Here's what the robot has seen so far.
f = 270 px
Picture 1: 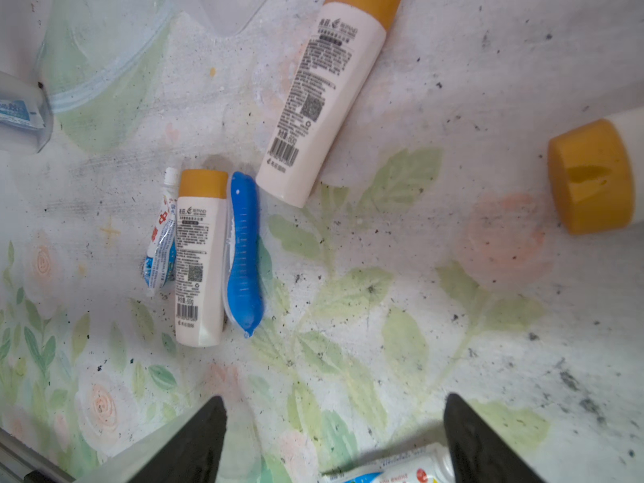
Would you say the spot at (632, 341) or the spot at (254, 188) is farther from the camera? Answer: The spot at (254, 188)
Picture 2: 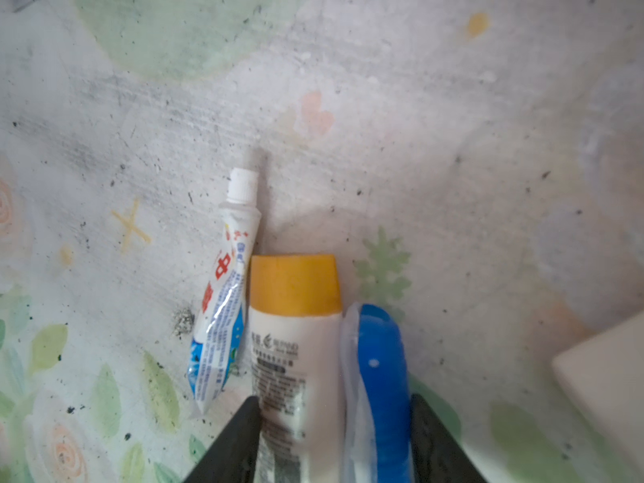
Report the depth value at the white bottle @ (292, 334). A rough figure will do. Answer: 9 cm
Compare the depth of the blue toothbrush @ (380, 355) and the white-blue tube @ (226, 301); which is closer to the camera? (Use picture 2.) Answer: The blue toothbrush
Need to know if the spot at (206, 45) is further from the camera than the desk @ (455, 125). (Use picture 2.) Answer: Yes
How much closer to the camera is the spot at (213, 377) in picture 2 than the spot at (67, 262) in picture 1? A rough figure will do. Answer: 19 cm
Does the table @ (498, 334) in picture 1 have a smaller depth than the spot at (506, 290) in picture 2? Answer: No
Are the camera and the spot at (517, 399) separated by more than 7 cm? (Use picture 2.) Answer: Yes
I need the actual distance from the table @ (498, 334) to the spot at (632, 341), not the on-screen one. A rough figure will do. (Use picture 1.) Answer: 5 cm
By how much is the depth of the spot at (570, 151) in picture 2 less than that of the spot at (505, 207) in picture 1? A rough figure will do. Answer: 6 cm
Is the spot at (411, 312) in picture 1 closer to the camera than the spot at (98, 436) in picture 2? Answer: Yes
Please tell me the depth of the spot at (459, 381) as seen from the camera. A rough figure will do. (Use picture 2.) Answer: 9 cm
